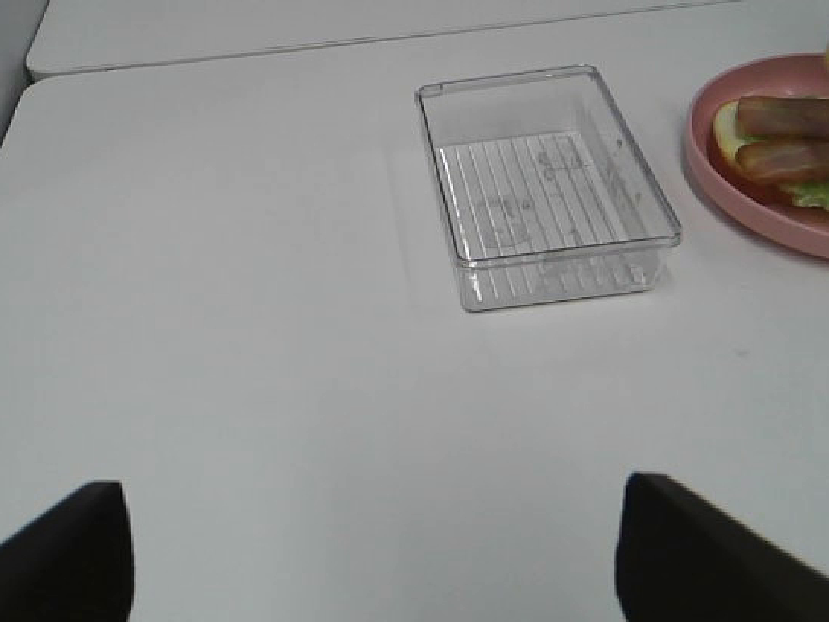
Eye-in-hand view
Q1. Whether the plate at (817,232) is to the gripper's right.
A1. Yes

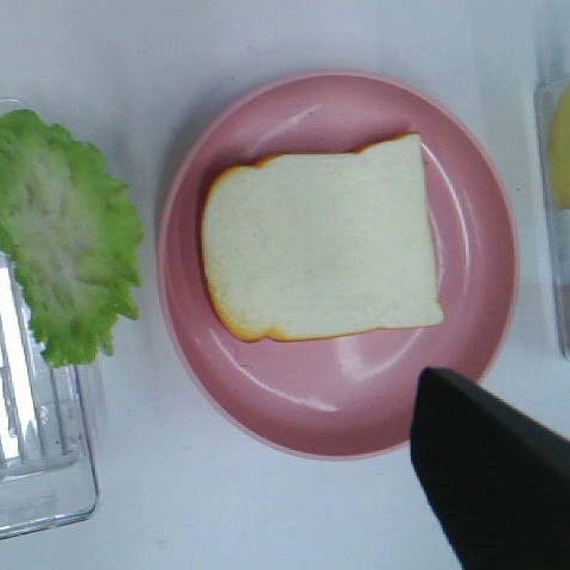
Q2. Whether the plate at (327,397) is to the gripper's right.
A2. Yes

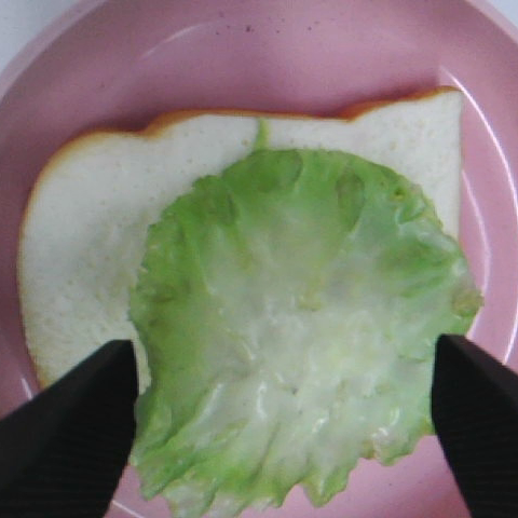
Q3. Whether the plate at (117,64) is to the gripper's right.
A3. No

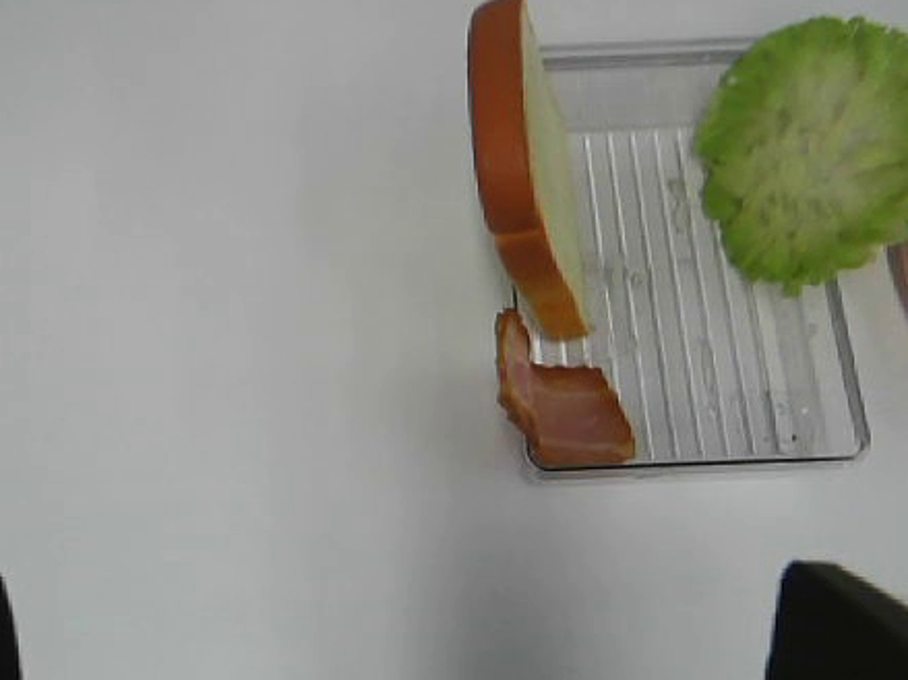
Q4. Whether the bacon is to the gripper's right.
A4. Yes

